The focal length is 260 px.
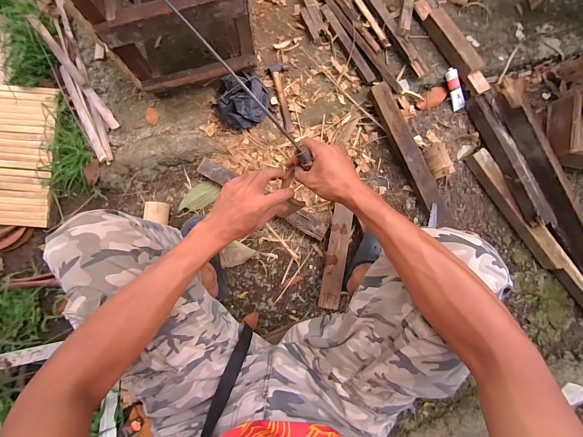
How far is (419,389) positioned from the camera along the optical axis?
1.199 ft

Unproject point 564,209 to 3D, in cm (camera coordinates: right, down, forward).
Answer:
(87.3, -2.8, 83.3)

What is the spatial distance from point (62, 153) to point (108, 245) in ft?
2.350

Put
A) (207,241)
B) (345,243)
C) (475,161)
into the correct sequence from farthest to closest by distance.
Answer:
(475,161) > (345,243) > (207,241)

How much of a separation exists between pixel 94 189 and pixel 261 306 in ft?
2.177

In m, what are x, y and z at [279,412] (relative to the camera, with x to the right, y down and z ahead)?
(-0.017, 0.282, 0.378)

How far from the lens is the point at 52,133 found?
82.0 cm

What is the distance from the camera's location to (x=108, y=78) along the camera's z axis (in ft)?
2.911

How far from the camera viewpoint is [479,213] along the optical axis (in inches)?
35.17

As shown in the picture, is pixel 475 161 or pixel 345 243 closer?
pixel 345 243

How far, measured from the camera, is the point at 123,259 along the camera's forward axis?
1.222ft

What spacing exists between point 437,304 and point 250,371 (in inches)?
12.61

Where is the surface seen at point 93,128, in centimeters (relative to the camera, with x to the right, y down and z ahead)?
(-65.0, -29.6, 85.3)

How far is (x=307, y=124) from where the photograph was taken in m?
0.893

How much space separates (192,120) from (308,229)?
0.533 meters

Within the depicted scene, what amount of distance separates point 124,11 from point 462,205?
1.117 m

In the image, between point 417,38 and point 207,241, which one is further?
point 417,38

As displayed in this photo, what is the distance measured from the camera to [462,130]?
0.916 meters

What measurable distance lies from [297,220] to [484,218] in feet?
2.111

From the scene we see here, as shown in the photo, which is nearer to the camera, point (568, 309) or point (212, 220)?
point (212, 220)

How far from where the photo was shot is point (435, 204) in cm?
82.9

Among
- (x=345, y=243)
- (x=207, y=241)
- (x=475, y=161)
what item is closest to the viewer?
(x=207, y=241)

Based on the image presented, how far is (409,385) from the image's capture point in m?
0.364
